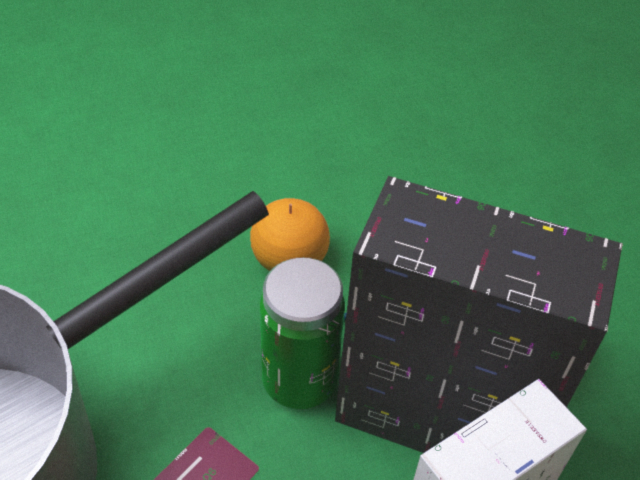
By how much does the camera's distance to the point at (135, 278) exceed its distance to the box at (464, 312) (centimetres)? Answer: 8.0 centimeters.
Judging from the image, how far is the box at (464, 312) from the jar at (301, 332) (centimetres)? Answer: 12.8 centimeters.
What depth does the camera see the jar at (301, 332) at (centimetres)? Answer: 56.7 centimeters.
